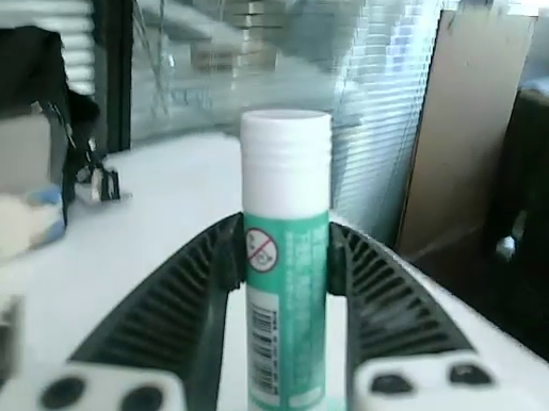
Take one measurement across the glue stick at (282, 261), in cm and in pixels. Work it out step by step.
Physical size ≈ 2.1 cm
Edges: (247, 261), (326, 261)
Apparent size = 326 - 247 = 79 px
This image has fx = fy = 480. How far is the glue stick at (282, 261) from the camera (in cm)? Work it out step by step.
Distance = focal length · physical size / apparent size = 480 · 2.1 / 79 = 12.8 cm
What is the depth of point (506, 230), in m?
1.729
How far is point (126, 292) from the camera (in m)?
0.487
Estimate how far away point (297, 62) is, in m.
0.927
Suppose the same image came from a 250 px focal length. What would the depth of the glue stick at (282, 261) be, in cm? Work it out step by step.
Distance = focal length · physical size / apparent size = 250 · 2.1 / 79 = 6.6 cm
